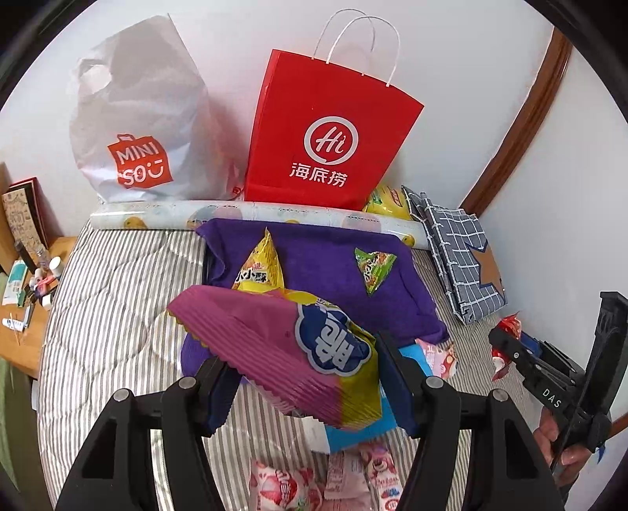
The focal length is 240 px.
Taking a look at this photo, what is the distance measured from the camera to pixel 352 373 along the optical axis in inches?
3.59

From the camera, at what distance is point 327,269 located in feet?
1.23

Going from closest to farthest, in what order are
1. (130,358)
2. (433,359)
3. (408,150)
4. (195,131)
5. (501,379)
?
(130,358)
(195,131)
(433,359)
(501,379)
(408,150)

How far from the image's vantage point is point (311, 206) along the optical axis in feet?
1.28

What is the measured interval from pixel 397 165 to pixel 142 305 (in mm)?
597

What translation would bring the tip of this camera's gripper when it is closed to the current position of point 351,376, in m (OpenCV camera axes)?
(0.017, 0.007, -0.040)

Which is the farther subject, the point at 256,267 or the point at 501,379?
the point at 501,379

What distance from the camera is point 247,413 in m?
0.22

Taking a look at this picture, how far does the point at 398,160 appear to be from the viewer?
518mm

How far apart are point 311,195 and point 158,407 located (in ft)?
1.30

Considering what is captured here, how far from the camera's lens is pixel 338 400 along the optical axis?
0.09 meters

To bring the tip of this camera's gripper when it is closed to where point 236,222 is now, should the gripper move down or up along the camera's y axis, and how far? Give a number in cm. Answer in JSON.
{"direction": "up", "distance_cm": 10.8}

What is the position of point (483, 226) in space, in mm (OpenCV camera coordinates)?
(572, -153, 637)

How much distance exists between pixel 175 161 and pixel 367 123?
0.925 feet

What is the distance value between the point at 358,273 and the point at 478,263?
0.37 metres

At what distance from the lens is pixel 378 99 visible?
27.3cm

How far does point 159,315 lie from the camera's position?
0.25 metres

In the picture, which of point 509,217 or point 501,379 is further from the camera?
point 509,217

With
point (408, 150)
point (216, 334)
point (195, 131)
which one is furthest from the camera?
point (408, 150)

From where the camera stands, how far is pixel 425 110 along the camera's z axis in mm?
408

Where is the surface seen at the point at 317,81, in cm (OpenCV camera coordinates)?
(0.9, -25.5, 24.7)

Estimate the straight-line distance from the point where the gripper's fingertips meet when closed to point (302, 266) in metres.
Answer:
0.24

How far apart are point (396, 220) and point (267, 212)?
0.26 metres

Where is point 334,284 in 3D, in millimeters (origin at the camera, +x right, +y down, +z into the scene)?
(37, 17, 360)

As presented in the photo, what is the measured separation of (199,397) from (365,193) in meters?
0.43

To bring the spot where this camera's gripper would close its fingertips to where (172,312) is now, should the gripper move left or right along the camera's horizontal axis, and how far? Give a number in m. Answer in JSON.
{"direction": "left", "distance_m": 0.046}

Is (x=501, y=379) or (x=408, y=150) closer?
(x=501, y=379)
